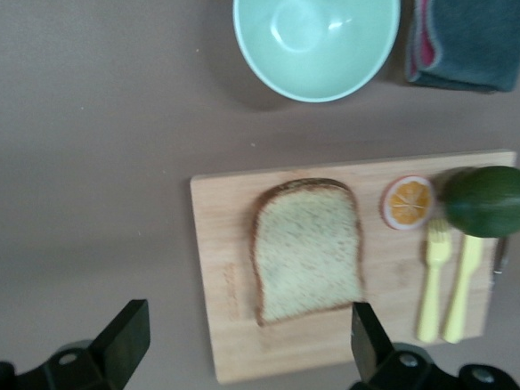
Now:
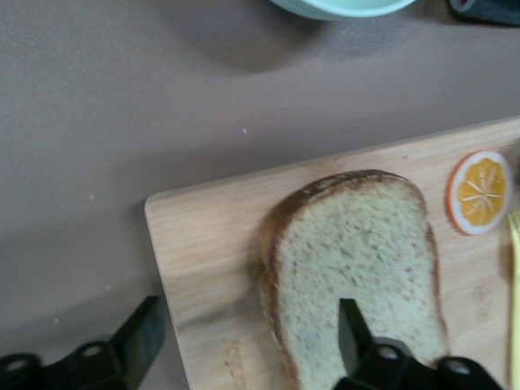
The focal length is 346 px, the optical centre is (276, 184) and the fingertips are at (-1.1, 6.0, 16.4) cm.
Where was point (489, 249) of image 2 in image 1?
[411, 241]
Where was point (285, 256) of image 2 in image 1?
[262, 221]
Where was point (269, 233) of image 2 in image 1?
[256, 207]
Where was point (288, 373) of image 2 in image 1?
[256, 286]
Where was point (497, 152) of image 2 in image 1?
[424, 178]
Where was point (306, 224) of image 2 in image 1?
[277, 206]
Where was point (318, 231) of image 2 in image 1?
[284, 210]
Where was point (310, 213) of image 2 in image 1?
[279, 200]
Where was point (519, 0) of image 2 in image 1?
[449, 80]
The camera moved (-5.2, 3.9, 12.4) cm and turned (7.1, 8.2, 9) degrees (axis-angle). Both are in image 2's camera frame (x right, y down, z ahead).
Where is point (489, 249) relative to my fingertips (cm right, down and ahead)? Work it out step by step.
Match in image 1: (411, 241)
Lens distortion: small
With the camera's turn undone = (411, 241) rotated by (-7.1, -8.2, -9) degrees = (370, 265)
Shift in x = 370 - 489 = -119 px
Pixels from centre = 370 - 276 = 94 px
Depth = (focal length * move right - pixels from centre * move ahead) / shift = (346 * (-5.2) - 94 * 12.4) / (-119) = (-1799.2 - 1165.6) / (-119) = -2964.8 / (-119) = 24.9 cm
Right of the camera: about 15.5 cm
Down from the camera: about 4.7 cm
From the fingertips = (right, down, depth) - fingertips = (15.5, 4.7, 24.9) - (-1.1, 6.0, 16.4) = (16.6, -1.3, 8.5) cm
Between the fingers? no
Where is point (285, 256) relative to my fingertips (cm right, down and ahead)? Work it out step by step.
Match in image 1: (262, 221)
Lens distortion: small
With the camera's turn undone = (262, 221) rotated by (-7.1, -8.2, -9) degrees = (221, 272)
Shift in x = 221 - 285 = -64 px
Pixels from centre = 221 - 276 = -55 px
Depth = (focal length * move right - pixels from centre * move ahead) / shift = (346 * (-5.2) - (-55) * 12.4) / (-64) = (-1799.2 - (-682)) / (-64) = -1117.2 / (-64) = 17.5 cm
Right of the camera = (x - centre x) * depth / focal length = (285 - 276) * 17.5 / 346 = 0.5 cm
Down from the camera = (y - centre y) * depth / focal length = (256 - 184) * 17.5 / 346 = 3.6 cm
From the fingertips = (right, down, depth) - fingertips = (0.5, 3.6, 17.5) - (-1.1, 6.0, 16.4) = (1.6, -2.4, 1.1) cm
Between the fingers? no
